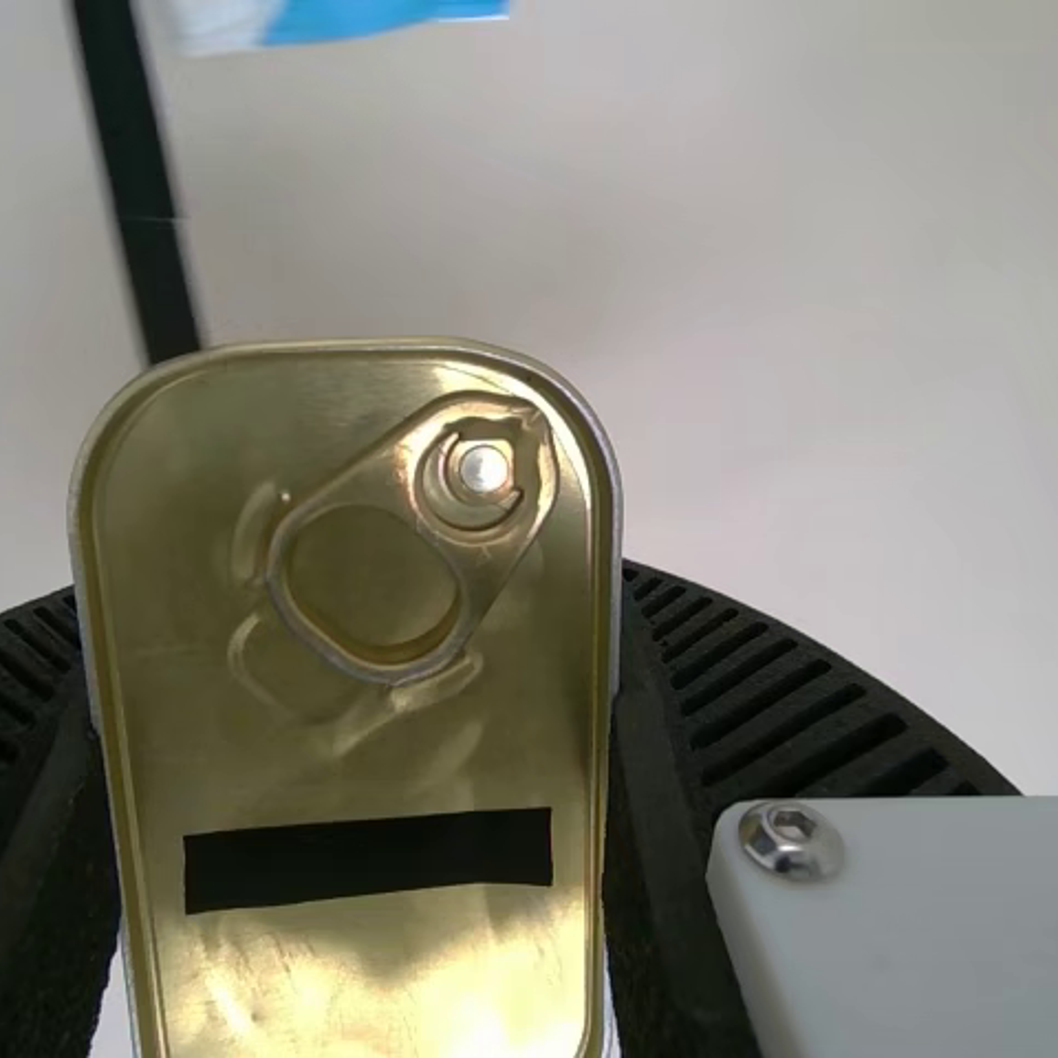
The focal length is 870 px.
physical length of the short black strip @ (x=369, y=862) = 4 centimetres
